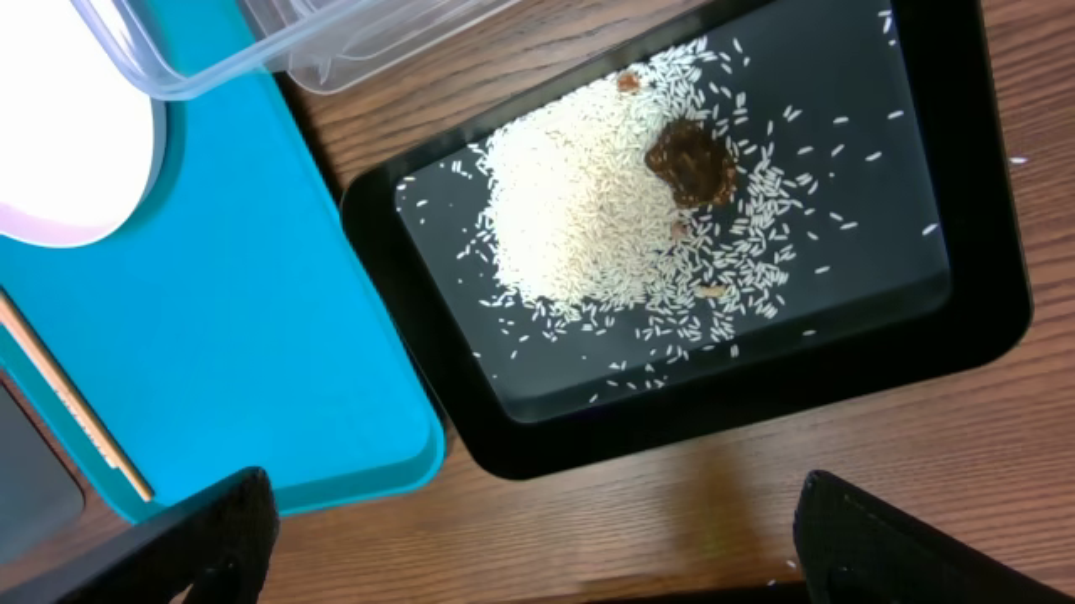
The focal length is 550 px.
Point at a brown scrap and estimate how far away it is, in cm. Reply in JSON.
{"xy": [689, 158], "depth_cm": 23.9}
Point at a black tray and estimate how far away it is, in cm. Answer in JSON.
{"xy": [924, 312], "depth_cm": 26.9}
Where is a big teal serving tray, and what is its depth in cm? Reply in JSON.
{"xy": [210, 321], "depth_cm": 35.3}
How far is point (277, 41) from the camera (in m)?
0.174
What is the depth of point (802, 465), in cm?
31.5
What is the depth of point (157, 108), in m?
0.289
